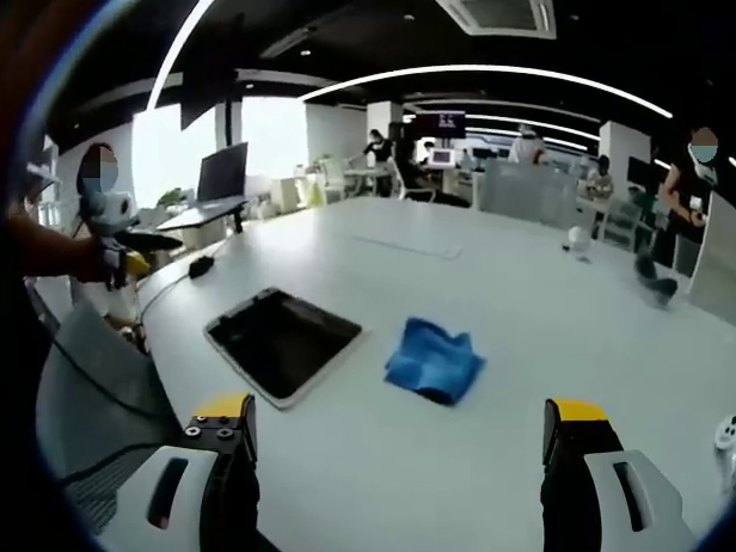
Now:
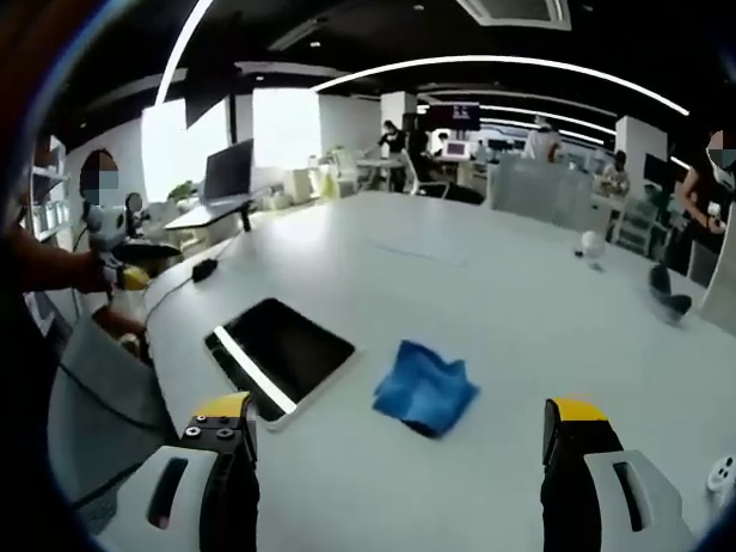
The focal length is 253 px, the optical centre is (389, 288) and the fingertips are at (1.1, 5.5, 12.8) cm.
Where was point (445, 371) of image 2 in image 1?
[452, 343]
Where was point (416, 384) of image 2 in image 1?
[425, 356]
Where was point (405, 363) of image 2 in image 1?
[412, 338]
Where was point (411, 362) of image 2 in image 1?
[418, 337]
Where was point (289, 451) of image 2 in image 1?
[297, 429]
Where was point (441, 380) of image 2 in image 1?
[449, 351]
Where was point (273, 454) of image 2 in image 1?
[280, 434]
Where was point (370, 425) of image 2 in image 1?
[380, 398]
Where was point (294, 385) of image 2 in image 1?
[301, 365]
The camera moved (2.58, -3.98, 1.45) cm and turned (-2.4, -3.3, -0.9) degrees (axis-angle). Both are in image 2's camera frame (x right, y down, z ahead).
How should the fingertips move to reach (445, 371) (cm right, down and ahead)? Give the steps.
Match in image 1: (452, 343)
Lens distortion: too large to triangulate
Depth by eye ≈ 27.6 cm
Right of the camera ≈ 6.5 cm
Down from the camera ≈ 9.6 cm
From the fingertips = (right, down, depth) - fingertips = (6.5, 9.6, 27.6) - (1.1, 5.5, 12.8) = (5.4, 4.1, 14.8) cm
Between the fingers? no
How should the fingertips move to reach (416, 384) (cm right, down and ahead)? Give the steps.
Match in image 1: (425, 356)
Lens distortion: too large to triangulate
Depth by eye ≈ 27.2 cm
Right of the camera ≈ 3.1 cm
Down from the camera ≈ 10.9 cm
From the fingertips = (right, down, depth) - fingertips = (3.1, 10.9, 27.2) - (1.1, 5.5, 12.8) = (2.0, 5.4, 14.4) cm
Between the fingers? no
